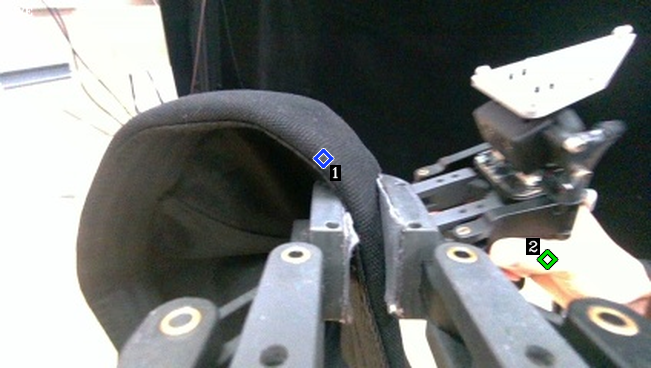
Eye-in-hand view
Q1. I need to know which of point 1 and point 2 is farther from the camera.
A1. Point 2, I'd say.

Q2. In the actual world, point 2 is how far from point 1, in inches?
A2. My estimate is 6.3 inches.

